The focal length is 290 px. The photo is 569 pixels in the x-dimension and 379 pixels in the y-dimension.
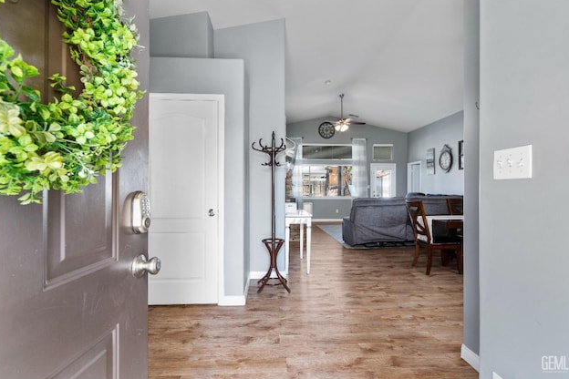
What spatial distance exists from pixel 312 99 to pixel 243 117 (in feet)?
16.6

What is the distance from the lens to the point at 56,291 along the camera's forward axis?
540 mm

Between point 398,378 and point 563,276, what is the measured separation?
4.01 ft

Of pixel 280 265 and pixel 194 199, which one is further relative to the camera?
pixel 280 265

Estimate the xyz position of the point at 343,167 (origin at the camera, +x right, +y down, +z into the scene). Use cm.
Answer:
(203, -77, 1005)

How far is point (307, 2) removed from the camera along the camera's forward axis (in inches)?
135

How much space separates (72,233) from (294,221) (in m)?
3.24

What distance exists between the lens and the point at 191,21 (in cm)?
339

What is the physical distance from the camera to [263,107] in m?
3.70

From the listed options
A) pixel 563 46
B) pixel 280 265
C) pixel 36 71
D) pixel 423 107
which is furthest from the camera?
pixel 423 107

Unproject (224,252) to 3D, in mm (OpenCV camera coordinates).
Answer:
(-577, 612, 2833)

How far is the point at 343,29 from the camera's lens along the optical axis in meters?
4.14

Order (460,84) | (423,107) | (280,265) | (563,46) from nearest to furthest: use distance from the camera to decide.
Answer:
(563,46) → (280,265) → (460,84) → (423,107)

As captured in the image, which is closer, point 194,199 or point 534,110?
point 534,110

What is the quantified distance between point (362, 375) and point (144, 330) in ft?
4.74

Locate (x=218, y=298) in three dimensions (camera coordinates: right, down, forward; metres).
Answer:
(-0.64, 1.05, 2.82)

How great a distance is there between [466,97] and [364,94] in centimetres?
578

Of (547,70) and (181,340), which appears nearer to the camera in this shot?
(547,70)

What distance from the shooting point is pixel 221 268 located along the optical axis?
281 centimetres

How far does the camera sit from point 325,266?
4191 mm

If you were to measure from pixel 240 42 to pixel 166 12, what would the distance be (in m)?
0.89

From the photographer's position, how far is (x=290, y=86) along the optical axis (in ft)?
20.6

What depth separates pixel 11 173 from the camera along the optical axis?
406 millimetres
